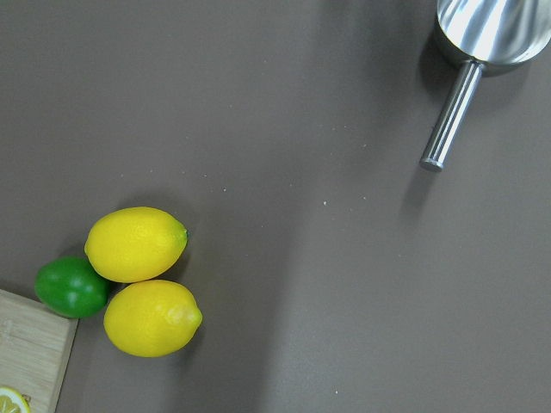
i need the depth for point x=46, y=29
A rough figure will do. 41 cm.
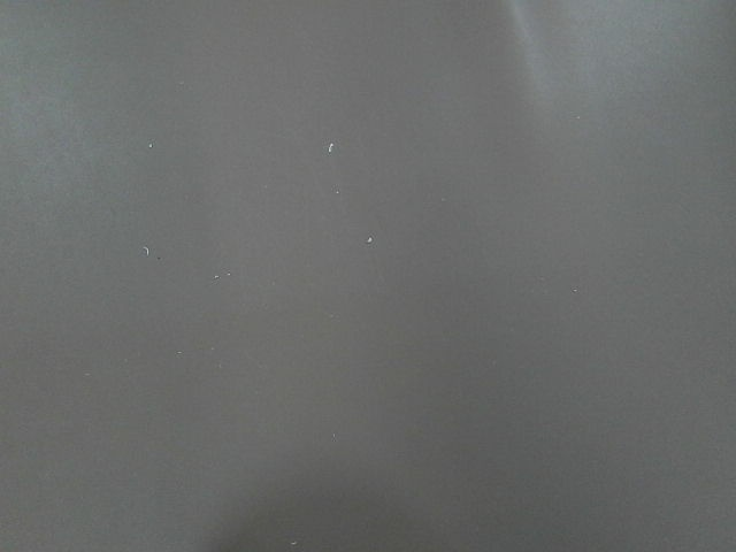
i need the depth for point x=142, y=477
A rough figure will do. 40 cm.
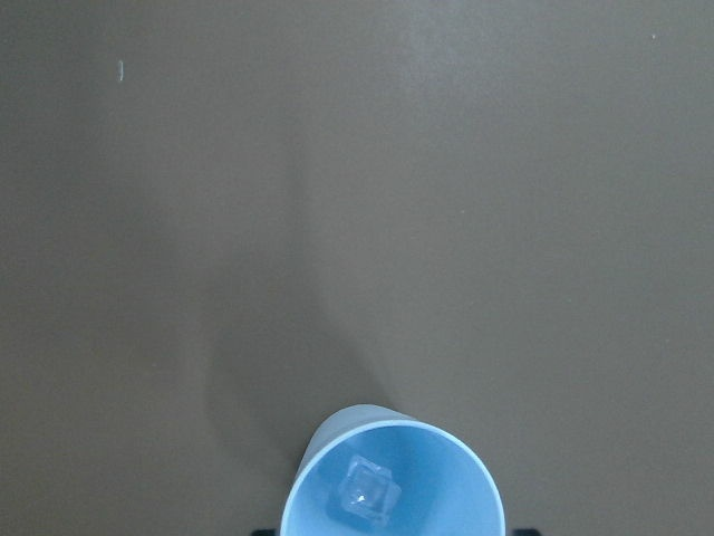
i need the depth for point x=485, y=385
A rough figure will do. 26 cm.
